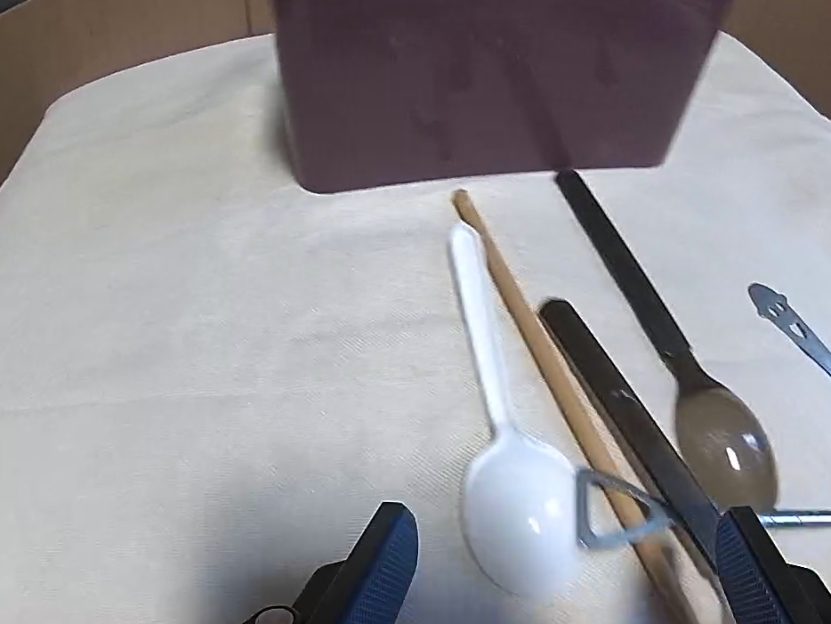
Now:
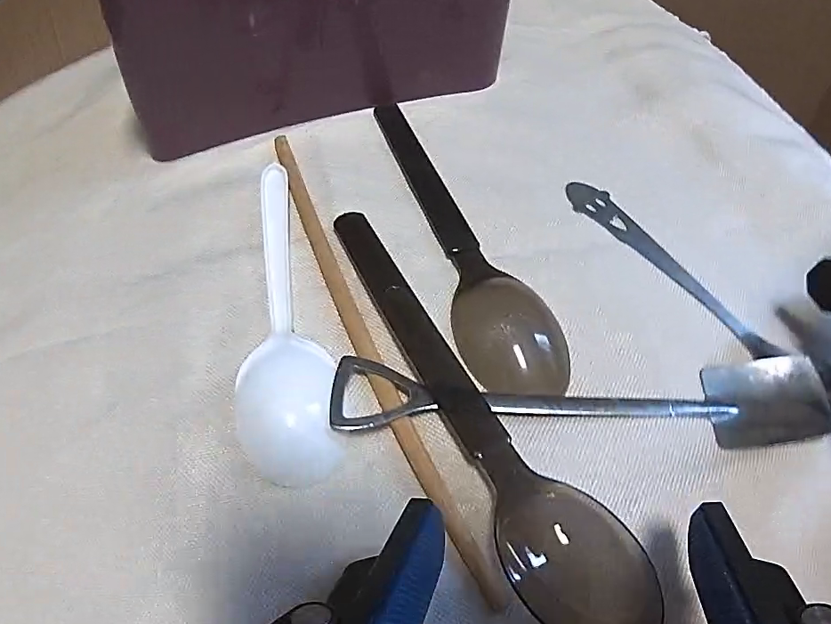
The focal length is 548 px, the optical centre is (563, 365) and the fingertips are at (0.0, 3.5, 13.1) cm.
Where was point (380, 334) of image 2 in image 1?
[610, 441]
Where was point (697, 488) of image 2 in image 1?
out of view
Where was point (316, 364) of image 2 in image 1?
[559, 473]
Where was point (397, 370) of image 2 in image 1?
[634, 484]
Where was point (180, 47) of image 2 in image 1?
[360, 71]
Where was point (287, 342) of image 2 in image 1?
[520, 443]
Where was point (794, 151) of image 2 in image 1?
out of view
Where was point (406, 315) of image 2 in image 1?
[642, 428]
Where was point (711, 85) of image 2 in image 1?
out of view
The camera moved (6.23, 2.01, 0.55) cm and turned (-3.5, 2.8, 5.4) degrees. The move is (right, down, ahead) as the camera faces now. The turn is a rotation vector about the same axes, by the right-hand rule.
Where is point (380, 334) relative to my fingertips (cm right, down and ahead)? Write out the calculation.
In image 1: (610, 441)
Lens distortion: small
Without the rotation = (610, 441) rotated by (3.5, -2.8, -5.4) degrees = (588, 404)
Shift in x = 588 − 380 = 208 px
Pixels from centre = 588 − 563 = 25 px
Depth = (focal length × move right − pixels from centre × move ahead) / shift = (548 × 6.23 − 25 × 0.55) / 208 = (3414.04 − 13.75) / 208 = 3400.29 / 208 = 16.3 cm
Right of the camera ≈ -5.7 cm
Down from the camera ≈ -1.0 cm
From the fingertips = (right, down, depth) − fingertips = (-5.7, -1.0, 16.3) − (0.0, 3.5, 13.1) = (-5.7, -4.5, 3.2) cm
Between the fingers? no
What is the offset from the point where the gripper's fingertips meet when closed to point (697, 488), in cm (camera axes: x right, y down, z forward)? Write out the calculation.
In image 1: out of view, so can't triangulate
Estimated depth ≈ 15.0 cm
Right of the camera ≈ 3.8 cm
Down from the camera ≈ 3.5 cm
From the fingertips = (right, down, depth) − fingertips = (3.8, 3.5, 15.0) − (0.0, 3.5, 13.1) = (3.8, 0.0, 1.9) cm
Between the fingers? no
